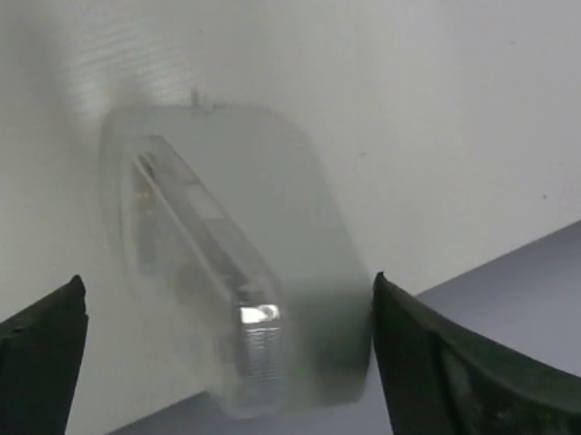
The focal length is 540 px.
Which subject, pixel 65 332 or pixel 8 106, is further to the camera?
pixel 8 106

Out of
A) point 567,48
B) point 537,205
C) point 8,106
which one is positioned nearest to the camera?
point 8,106

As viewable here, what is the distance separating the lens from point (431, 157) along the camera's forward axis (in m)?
0.374

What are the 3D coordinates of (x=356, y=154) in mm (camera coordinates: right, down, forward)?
(42, -40, 351)

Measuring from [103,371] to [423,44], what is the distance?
0.287 meters

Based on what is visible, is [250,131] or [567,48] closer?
[250,131]

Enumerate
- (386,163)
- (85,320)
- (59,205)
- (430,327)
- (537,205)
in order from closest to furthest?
(430,327), (85,320), (59,205), (386,163), (537,205)

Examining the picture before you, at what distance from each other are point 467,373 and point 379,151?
28.0cm

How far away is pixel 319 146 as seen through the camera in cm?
34.0

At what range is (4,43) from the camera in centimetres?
25.9

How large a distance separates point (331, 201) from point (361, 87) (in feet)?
0.242

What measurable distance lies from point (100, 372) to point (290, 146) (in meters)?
0.181

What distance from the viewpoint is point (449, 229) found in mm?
396

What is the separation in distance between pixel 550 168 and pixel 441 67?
126mm

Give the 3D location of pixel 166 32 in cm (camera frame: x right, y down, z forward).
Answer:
(-6.7, -10.0, 28.8)

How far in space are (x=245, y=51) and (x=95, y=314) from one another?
17.7 cm

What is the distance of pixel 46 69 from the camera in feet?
0.884

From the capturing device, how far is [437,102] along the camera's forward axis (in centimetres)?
36.4

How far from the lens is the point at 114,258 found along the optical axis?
30.8cm

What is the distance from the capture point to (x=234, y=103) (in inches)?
12.29

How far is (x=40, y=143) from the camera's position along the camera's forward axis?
277 millimetres

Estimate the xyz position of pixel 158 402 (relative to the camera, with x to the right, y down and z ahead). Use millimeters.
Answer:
(-86, 122, 346)

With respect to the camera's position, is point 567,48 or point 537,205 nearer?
point 567,48
